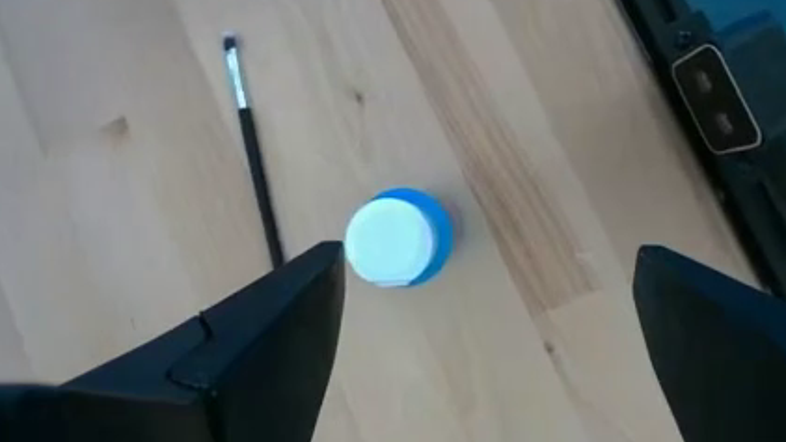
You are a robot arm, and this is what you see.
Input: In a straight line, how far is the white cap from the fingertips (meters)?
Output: 0.075 metres
